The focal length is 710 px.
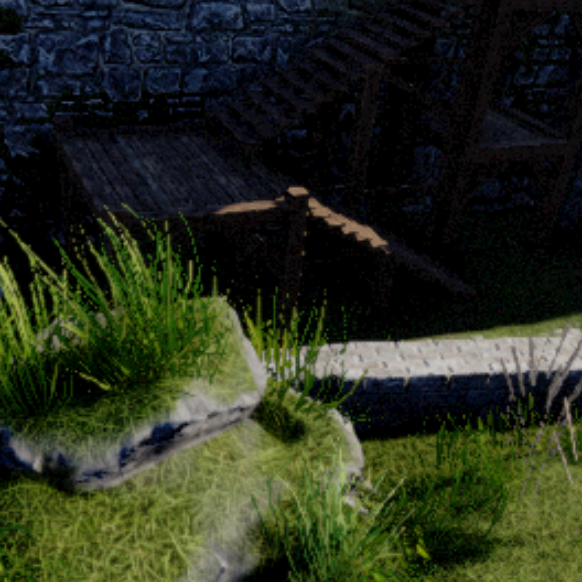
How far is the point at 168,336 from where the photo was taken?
12.9ft

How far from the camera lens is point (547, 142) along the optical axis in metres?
16.3

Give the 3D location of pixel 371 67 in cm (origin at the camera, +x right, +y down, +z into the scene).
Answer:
(153, -406, 1362)

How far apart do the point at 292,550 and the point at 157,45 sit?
1323 cm

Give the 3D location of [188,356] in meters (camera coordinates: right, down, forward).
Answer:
(-0.60, 0.41, 4.17)

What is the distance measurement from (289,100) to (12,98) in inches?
215

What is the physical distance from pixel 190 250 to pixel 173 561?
1335 cm

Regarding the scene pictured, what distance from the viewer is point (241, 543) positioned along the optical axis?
149 inches

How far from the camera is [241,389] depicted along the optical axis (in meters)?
4.39

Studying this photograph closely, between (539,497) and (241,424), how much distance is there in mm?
2138

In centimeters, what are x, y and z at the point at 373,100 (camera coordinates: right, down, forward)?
(162, -356, 1397)

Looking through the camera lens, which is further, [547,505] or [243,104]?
[243,104]

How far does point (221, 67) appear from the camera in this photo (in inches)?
629

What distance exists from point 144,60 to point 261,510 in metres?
13.0

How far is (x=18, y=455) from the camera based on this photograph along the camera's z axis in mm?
3588

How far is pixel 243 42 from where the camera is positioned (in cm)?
1593

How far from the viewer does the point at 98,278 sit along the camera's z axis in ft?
49.3

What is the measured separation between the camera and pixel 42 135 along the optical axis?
594 inches

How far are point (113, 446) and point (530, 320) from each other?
1329 cm
